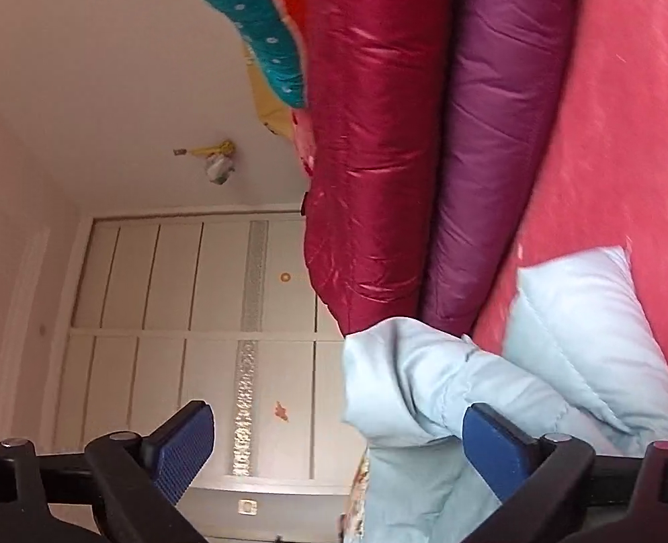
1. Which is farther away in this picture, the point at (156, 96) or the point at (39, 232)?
the point at (39, 232)
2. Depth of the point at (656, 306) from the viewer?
around 168 mm
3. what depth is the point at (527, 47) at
around 243 mm
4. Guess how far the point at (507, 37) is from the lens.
around 244 mm
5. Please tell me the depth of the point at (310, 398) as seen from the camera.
around 2516 mm
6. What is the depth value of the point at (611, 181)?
around 209 mm
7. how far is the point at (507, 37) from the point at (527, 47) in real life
around 13 mm
